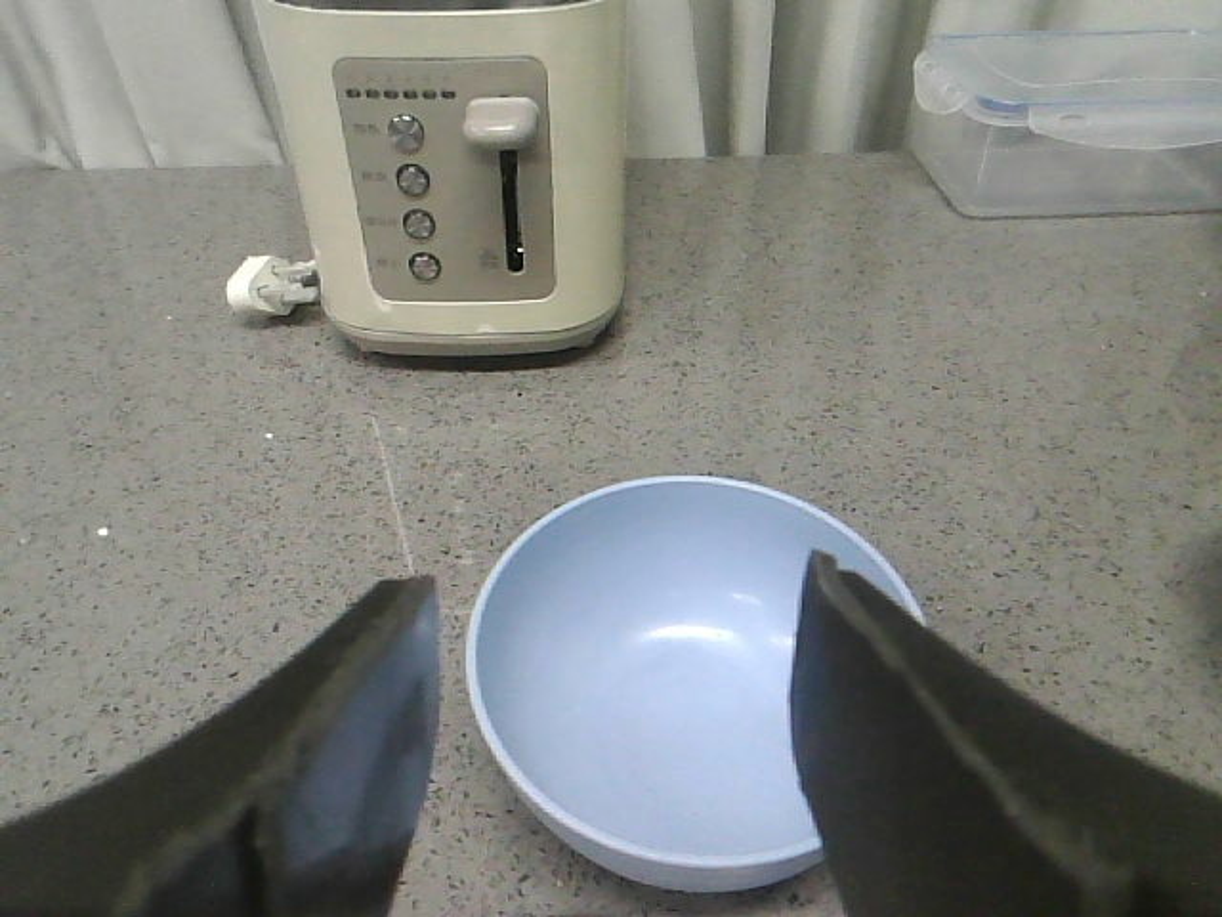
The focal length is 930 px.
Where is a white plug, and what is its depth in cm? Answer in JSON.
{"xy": [270, 285], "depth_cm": 48.2}
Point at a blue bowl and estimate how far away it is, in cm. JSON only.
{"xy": [631, 640], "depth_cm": 32.5}
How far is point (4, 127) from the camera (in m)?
0.631
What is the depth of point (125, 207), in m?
0.604
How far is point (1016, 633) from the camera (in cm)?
34.2
